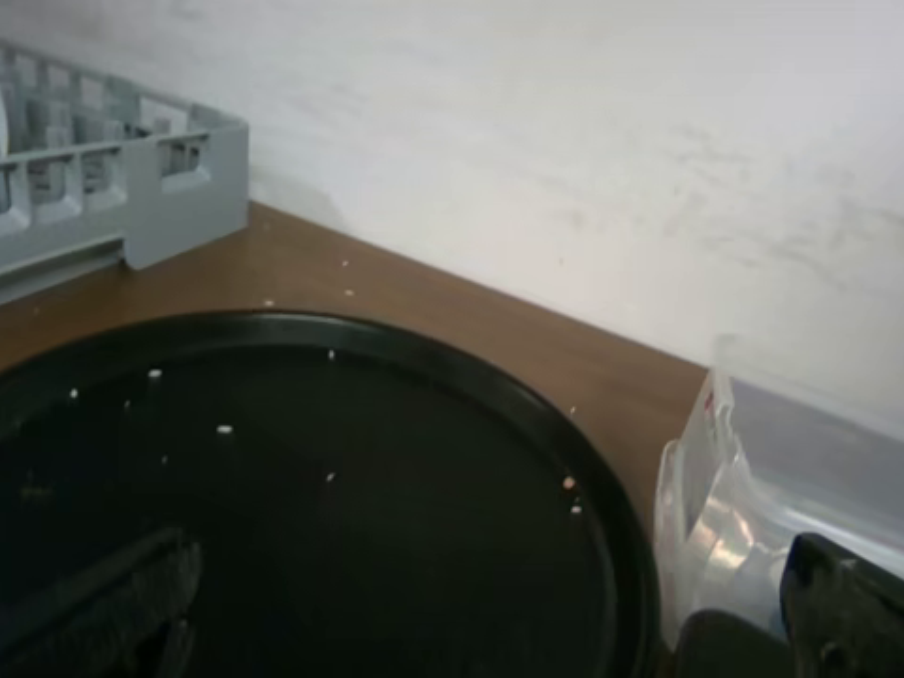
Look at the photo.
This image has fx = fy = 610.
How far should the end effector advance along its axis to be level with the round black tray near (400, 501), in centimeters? about 20.1 centimeters
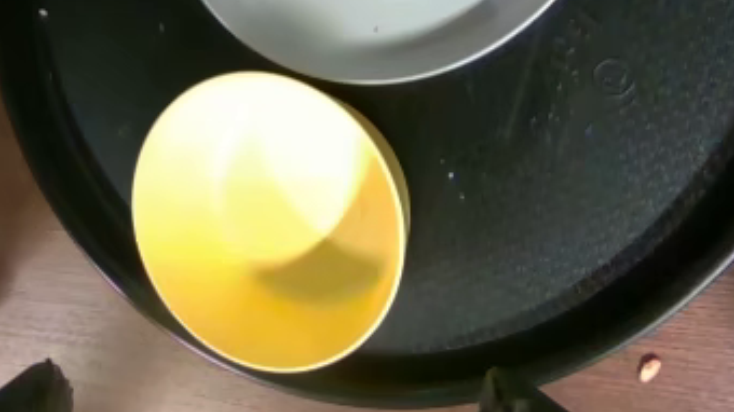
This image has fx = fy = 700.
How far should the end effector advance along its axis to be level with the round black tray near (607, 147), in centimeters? about 15.9 centimeters
